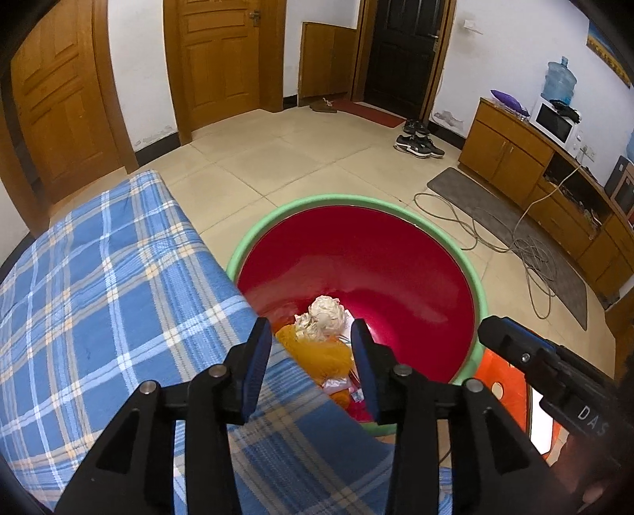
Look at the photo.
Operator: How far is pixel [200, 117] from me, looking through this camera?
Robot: Roughly 158.1 cm.
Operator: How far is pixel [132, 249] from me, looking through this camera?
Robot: Roughly 18.7 cm.
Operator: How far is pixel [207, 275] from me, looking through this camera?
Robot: Roughly 18.0 cm.
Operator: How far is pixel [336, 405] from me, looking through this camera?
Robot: Roughly 13.1 cm.
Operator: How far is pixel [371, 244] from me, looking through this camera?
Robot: Roughly 30.6 cm.
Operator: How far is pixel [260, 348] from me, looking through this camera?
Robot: Roughly 9.7 cm.
